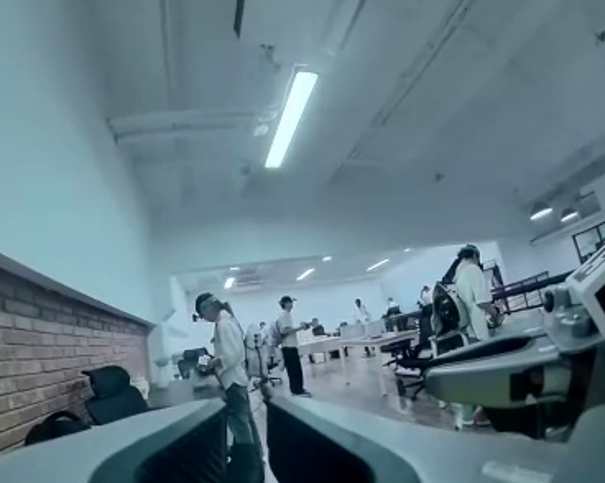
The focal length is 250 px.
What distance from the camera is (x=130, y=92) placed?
62.45 inches

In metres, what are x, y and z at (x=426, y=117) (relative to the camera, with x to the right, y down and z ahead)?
(1.721, -1.683, 3.263)

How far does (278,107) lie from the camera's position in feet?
6.225

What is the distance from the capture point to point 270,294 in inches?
195.18

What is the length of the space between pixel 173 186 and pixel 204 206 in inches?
22.39

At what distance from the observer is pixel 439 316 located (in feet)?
6.403

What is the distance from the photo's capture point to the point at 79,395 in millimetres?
761

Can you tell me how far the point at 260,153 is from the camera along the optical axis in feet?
9.235

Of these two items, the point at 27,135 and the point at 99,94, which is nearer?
the point at 27,135

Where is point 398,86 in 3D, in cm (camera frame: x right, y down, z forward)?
(113.3, -173.8, 266.3)

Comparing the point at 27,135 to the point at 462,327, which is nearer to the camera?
the point at 27,135

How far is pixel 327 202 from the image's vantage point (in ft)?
13.337

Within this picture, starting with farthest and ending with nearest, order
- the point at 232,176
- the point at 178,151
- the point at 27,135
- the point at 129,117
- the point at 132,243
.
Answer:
the point at 232,176, the point at 178,151, the point at 132,243, the point at 129,117, the point at 27,135

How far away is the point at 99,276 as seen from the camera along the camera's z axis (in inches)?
42.89

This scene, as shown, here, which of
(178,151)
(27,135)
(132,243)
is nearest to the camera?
(27,135)

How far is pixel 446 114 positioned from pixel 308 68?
2567 millimetres

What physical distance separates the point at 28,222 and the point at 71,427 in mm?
713

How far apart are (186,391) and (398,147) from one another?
162.30 inches

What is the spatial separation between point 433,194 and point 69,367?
586.6 centimetres

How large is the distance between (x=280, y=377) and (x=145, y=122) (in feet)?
16.106

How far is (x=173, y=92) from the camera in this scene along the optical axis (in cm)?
180.2

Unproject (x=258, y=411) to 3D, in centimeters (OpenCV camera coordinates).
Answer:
(-50.4, 235.0, 292.1)

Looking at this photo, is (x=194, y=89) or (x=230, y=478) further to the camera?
(x=194, y=89)
